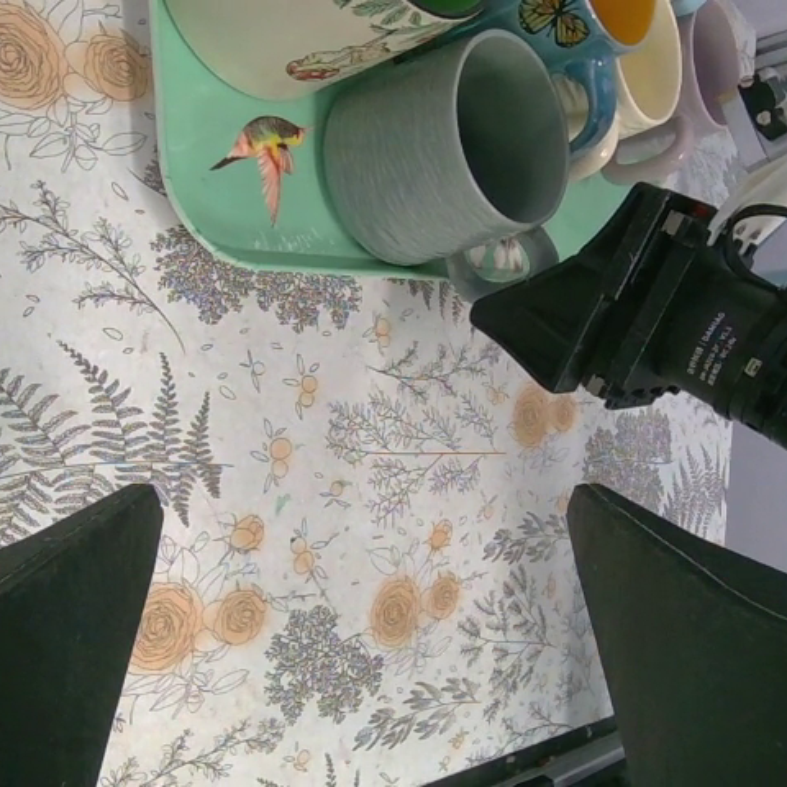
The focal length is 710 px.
**Determine the axial distance between the fingertips and the blue mug at x=571, y=36. Measure in centimeters. Round it. Write numbers in words.**
twenty-seven centimetres

**Work out how far the gripper fingertips are from the tray at x=204, y=110. Measure in centimeters. Round it. Write numbers in words.**
twenty-three centimetres

**In the left-right direction, how far is the grey mug at x=445, y=138 from the fingers (centimeters)? Round it. Write numbers in words.**
right by three centimetres

**Along the tool's pointing axis, how far past the tip is the grey mug at x=445, y=138 (centimeters)? Round it. Write numbers in words.**
twenty centimetres

**Does the handle at x=658, y=164 lie on the left-hand or right-hand side of the gripper?**
right

**Estimate how far the blue mug at x=571, y=36 sits to the left or right of the gripper tips. Measure in centimeters. Round it. Write numbers in words.**
right by nine centimetres

**how far forward along the tool axis is the handle at x=658, y=164 relative to the finger tips
Measure in centimeters. Round it. Write numbers in words.**
thirty-six centimetres

